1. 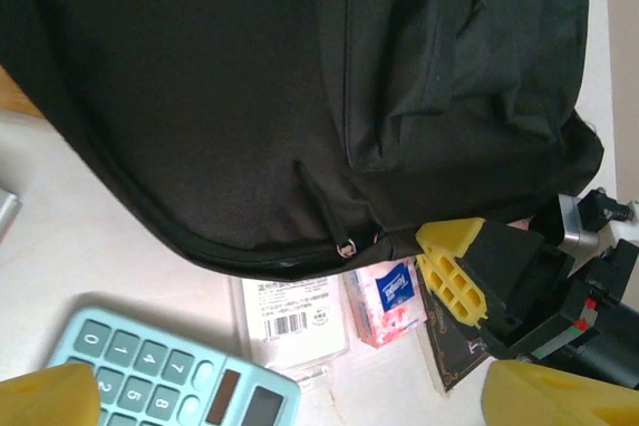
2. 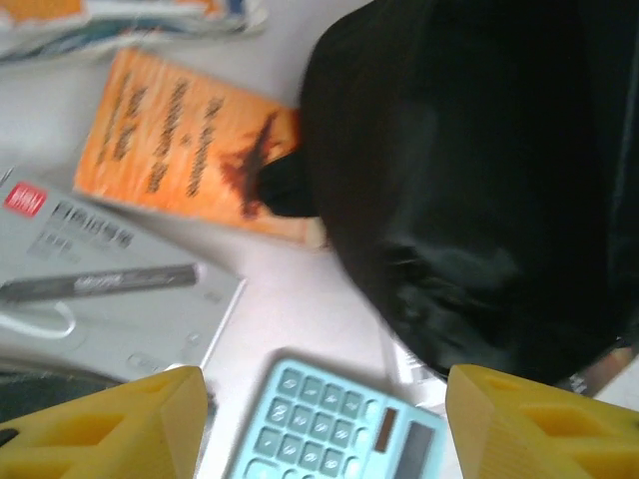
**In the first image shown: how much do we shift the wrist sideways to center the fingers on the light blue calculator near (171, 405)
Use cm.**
6.8 cm to the left

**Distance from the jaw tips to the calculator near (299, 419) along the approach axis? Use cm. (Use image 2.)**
13.1 cm

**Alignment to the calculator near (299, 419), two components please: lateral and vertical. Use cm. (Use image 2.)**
1.7 cm to the left, 17.1 cm down

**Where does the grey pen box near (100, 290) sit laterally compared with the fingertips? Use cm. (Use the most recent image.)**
13.0 cm to the left

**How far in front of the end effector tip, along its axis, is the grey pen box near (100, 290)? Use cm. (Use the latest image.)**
12.1 cm

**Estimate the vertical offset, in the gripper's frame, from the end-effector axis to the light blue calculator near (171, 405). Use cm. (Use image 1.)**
13.7 cm down

